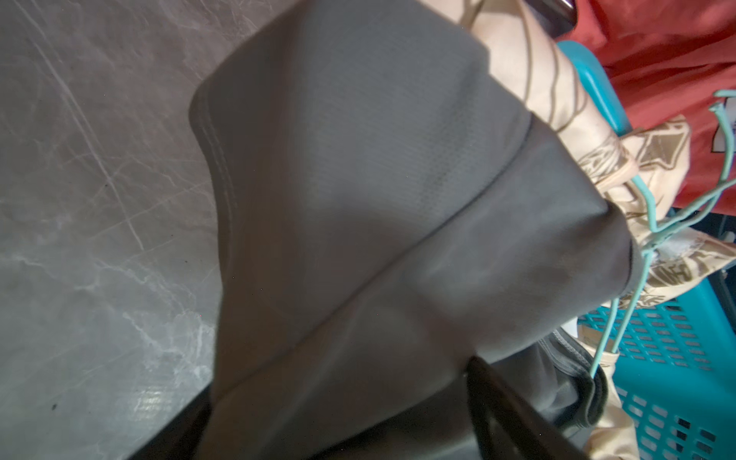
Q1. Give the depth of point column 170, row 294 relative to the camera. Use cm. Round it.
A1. 16

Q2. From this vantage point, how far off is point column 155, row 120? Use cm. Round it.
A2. 16

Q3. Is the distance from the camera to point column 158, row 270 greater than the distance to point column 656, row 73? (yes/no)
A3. no

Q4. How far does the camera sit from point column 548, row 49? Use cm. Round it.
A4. 9

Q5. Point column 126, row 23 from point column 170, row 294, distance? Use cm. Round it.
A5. 16

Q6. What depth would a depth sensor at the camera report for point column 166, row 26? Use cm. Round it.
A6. 17

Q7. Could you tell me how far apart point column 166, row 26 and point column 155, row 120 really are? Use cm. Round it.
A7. 6

